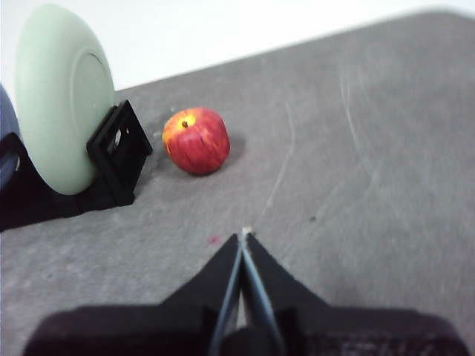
In this picture, how far from the camera is the apple? Answer: approx. 0.345 m
Planning a pinch grasp: is the apple narrower than the 0.045 m finger gap? True or false? Answer: false
Give me the depth of the green plate. Answer: approx. 0.302 m
Find the real distance, not the image one, between the apple at (197, 140) and the green plate at (63, 96). Answer: approx. 0.126 m
